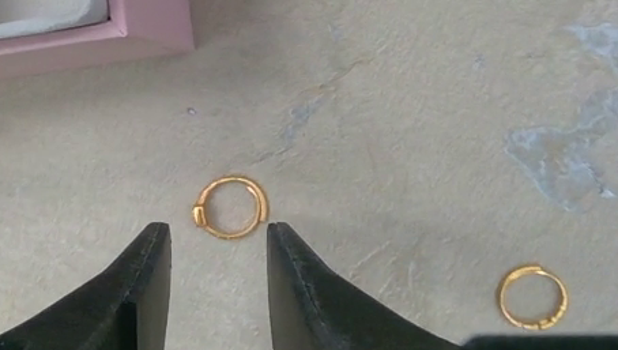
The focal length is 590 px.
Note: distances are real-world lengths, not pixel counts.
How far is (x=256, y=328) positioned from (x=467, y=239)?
3.04 inches

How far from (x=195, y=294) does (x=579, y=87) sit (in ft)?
0.463

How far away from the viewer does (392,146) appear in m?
0.198

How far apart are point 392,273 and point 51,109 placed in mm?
129

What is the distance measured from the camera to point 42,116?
0.638 ft

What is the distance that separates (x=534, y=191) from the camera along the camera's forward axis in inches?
7.89

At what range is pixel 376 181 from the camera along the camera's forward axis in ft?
0.655

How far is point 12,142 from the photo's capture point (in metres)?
0.196

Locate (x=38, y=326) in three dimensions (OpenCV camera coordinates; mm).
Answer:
(-37, 21, 78)

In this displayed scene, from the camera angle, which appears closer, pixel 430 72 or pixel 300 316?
pixel 300 316

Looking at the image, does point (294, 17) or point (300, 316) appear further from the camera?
point (294, 17)

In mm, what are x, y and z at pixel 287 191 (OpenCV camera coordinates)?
(-8, 5, 200)

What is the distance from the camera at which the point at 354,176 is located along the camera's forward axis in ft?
0.653

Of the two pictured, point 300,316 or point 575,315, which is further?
point 575,315

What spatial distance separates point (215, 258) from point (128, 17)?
10.6 centimetres

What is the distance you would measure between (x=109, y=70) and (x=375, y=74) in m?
0.088

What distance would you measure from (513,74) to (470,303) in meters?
0.076

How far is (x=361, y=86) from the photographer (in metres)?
0.194

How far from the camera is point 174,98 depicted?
0.194m

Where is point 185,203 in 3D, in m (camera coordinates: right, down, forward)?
(-0.043, 0.010, 0.200)

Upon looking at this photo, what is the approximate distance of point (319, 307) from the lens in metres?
0.091
